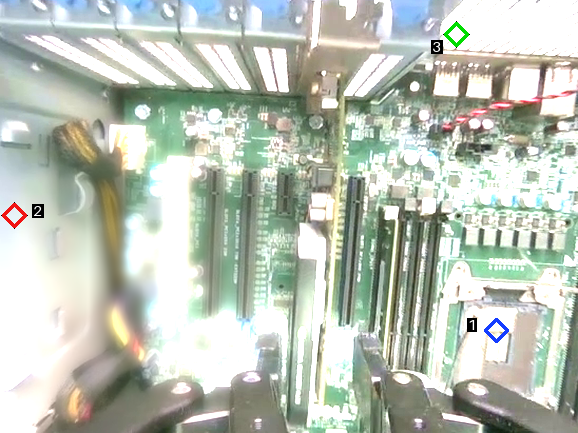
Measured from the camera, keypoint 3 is 7.1 inches away.
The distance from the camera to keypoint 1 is 9.9 inches.
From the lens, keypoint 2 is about 6.4 inches away.
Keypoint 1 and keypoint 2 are 10.3 inches apart.
